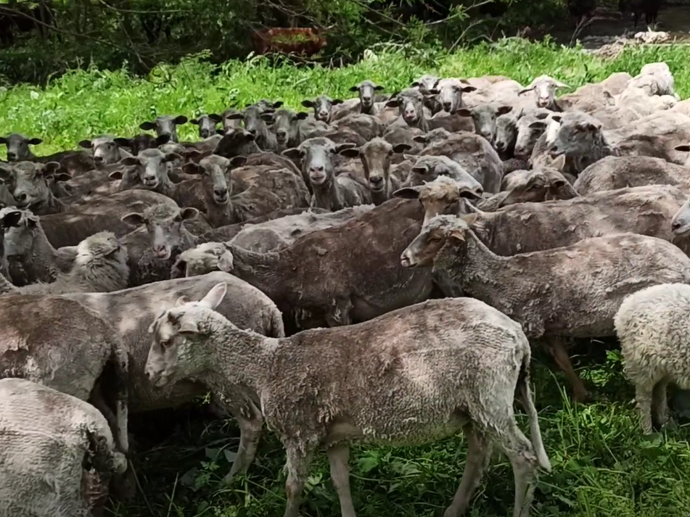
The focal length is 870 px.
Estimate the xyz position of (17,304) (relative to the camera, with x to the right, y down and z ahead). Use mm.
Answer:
(-1757, 246, 4740)

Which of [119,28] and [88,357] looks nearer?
[88,357]

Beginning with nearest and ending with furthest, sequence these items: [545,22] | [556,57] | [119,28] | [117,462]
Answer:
[117,462] → [119,28] → [556,57] → [545,22]

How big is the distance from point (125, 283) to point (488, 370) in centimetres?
323

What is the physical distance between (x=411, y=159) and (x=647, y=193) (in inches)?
111

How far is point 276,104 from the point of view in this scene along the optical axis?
11737 millimetres

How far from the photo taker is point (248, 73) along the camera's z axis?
1735cm

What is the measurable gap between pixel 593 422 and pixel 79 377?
9.56ft

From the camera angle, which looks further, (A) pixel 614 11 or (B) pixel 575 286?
(A) pixel 614 11

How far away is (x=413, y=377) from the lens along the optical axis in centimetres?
404

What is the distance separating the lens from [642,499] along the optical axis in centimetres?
443

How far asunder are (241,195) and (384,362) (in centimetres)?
456

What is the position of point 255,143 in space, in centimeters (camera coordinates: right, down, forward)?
(-104, -134, 1018)

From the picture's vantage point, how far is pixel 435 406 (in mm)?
4040

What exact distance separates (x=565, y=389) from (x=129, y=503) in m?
2.73

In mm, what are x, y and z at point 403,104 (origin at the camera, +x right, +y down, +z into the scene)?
(780, -2074, 11677)

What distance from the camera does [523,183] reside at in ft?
23.4

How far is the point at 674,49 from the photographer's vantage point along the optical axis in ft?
56.2

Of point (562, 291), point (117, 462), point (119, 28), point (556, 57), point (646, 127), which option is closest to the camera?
point (117, 462)

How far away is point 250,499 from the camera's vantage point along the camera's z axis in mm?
4709

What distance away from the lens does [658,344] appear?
4680 millimetres

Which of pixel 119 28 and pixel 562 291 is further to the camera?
pixel 119 28

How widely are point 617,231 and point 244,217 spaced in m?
3.51
